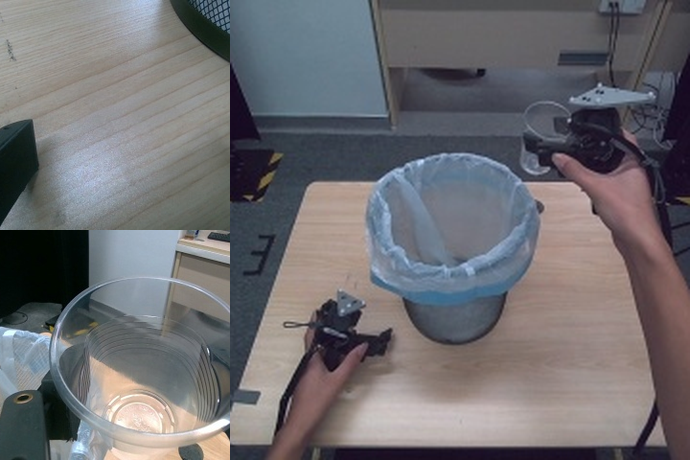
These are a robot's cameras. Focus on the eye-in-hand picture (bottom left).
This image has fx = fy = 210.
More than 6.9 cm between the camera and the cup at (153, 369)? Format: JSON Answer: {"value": true}
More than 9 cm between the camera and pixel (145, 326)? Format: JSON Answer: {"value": true}
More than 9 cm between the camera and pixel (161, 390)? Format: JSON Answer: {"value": true}
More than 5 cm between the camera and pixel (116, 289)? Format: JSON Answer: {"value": true}
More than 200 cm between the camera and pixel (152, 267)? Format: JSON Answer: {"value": false}
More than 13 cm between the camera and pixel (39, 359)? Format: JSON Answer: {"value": true}
